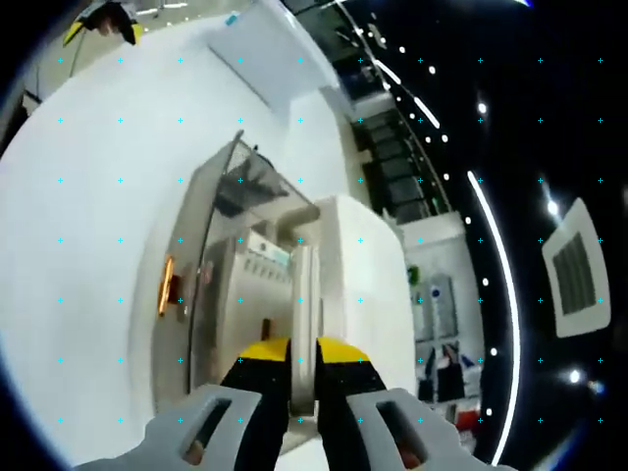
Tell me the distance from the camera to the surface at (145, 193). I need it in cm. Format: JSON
{"value_cm": 22.4}
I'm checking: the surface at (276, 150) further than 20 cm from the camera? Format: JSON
{"value": true}
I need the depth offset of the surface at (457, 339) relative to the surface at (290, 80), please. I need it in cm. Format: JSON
{"value_cm": 282.0}
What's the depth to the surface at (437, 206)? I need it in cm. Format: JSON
{"value_cm": 440.5}
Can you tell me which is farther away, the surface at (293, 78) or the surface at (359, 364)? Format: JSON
{"value": "surface at (293, 78)"}
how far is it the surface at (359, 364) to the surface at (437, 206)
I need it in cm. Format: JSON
{"value_cm": 545.1}
